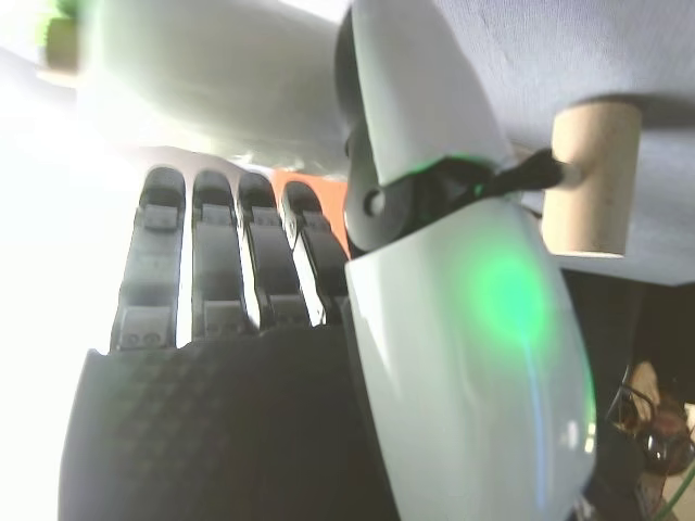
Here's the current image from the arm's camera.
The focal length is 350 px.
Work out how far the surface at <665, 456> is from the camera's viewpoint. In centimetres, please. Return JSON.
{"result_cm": 90}
